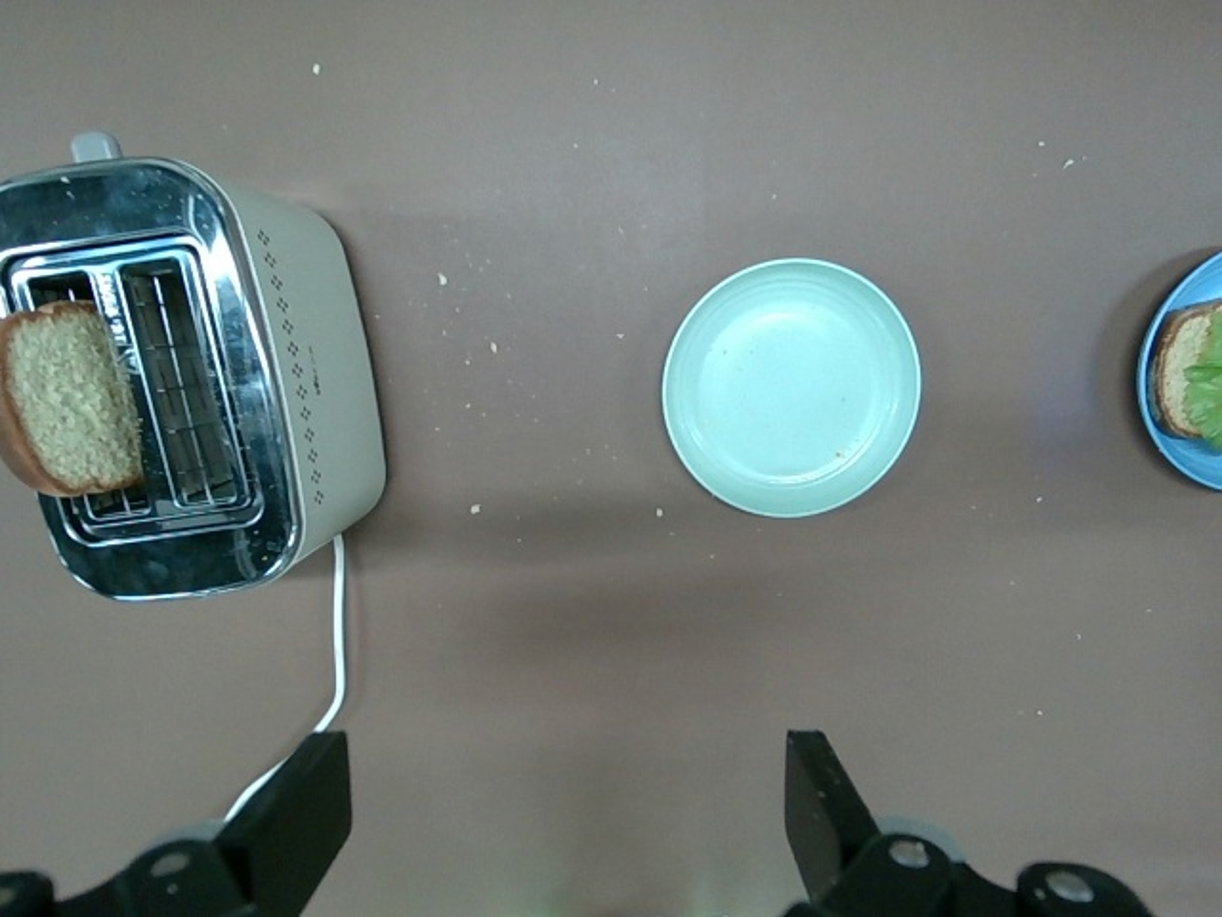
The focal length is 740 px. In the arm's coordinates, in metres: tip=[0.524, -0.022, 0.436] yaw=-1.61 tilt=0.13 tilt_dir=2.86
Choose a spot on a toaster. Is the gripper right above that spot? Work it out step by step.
Toaster: pixel (218, 285)
Going straight down, the gripper lands at: (620, 429)
Offset right in the image ≈ -0.214 m
Offset up in the image ≈ 0.111 m
Image right, in the arm's axes = (cos(yaw), sin(yaw)) = (cos(-1.61), sin(-1.61)) = (-0.039, -0.999)
Image up, in the arm's axes = (-sin(yaw), cos(yaw)) = (0.999, -0.039)
Move = offset right × image right + offset up × image up = -0.214 × (-0.039, -0.999) + 0.111 × (0.999, -0.039) = (0.119, 0.209) m
Goal = tip + move = (0.524, -0.022) + (0.119, 0.209) = (0.643, 0.187) m
Length of the move = √(0.119² + 0.209²) = 0.241 m
Lined up (within 0.02 m)? 0.241 ≥ 0.02, so no
